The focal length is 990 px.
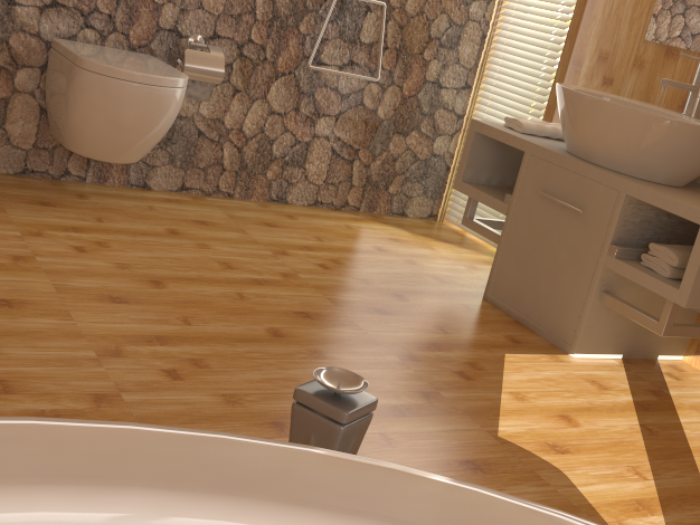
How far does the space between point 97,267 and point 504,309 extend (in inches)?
53.3

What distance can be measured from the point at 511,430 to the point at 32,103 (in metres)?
2.05

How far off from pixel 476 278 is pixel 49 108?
1.64 meters

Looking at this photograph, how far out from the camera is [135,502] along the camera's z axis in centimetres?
45

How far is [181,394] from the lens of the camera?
2162 mm

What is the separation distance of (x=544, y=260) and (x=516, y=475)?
3.78ft

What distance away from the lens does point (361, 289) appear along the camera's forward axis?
3.21m

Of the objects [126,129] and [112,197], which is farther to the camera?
[112,197]

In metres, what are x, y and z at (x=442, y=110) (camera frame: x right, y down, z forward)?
(0.40, -0.66, 4.27)

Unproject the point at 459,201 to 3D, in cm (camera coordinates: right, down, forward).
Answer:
(49, -27, 441)

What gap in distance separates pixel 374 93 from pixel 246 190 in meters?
0.67

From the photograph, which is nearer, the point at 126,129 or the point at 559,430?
the point at 559,430

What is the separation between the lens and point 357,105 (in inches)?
160

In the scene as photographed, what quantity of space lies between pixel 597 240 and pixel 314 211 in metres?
1.42

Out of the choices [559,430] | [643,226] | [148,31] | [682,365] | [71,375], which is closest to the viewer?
[71,375]

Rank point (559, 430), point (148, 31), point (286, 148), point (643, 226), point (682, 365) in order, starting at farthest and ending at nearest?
point (286, 148)
point (148, 31)
point (682, 365)
point (643, 226)
point (559, 430)

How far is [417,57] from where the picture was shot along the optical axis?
4.12 m

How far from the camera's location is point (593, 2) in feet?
12.4

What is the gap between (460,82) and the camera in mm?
4266

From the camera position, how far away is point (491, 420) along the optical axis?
2.44 meters

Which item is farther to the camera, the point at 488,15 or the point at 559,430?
the point at 488,15

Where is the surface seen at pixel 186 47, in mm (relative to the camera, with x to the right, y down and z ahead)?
(-603, -793, 3626)

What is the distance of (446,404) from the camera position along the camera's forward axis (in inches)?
97.0
